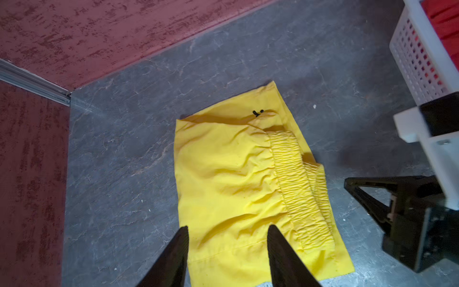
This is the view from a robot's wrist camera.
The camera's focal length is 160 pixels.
The side-to-side move that centers the gripper on the white perforated basket at (418,52) is 29.0 centimetres to the right.
The side-to-side move that centers the gripper on the yellow cloth at (251,176) is 4.4 centimetres to the right.
Counting only the direction the gripper points, the white perforated basket at (418,52) is ahead of the jaw tips by 20.8 centimetres.
